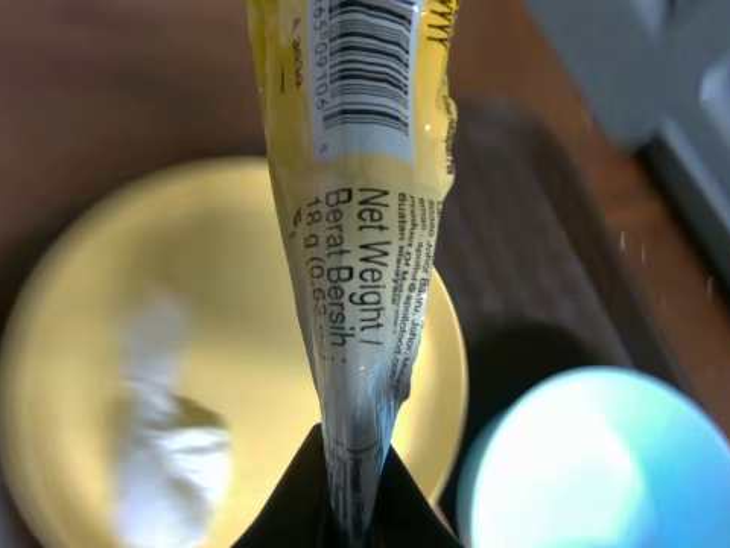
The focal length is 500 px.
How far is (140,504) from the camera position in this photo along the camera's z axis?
189 millimetres

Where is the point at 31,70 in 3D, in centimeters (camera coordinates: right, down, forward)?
(-17.4, -10.6, 24.6)

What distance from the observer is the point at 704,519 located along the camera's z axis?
21.2 centimetres

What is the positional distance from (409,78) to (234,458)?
7.03 inches

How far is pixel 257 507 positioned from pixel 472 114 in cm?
23.1

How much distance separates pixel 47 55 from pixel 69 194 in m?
0.081

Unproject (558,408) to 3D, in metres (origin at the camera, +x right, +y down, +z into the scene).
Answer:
(0.085, 0.059, 0.221)

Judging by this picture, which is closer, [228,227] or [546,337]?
[228,227]

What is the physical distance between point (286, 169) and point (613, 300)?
237mm

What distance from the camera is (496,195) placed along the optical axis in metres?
0.275

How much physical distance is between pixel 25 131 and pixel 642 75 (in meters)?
0.322

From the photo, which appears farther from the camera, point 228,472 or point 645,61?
point 645,61

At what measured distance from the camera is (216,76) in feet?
0.869

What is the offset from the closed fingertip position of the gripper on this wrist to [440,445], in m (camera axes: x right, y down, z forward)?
(0.037, 0.038, 0.113)

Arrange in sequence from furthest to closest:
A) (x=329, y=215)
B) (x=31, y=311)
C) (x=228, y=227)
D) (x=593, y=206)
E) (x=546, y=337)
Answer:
(x=593, y=206), (x=546, y=337), (x=228, y=227), (x=31, y=311), (x=329, y=215)

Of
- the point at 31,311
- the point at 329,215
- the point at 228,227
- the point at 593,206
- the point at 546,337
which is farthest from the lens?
the point at 593,206

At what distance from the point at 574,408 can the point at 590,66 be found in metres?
0.199

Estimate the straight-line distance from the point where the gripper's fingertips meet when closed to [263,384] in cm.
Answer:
13.2

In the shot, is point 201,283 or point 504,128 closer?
point 201,283

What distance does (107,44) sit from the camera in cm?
25.8

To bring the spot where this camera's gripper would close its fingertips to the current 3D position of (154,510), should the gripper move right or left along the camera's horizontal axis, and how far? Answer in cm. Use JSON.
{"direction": "left", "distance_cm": 7.8}

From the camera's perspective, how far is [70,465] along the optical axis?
191 millimetres

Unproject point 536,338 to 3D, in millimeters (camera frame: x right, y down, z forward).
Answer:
(87, 33, 256)

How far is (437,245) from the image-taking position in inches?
10.24

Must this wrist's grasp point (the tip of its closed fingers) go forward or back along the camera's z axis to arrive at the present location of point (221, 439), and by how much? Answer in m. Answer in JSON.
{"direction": "forward", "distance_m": 0.114}

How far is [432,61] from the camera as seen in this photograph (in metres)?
0.088

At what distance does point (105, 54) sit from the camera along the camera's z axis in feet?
0.841
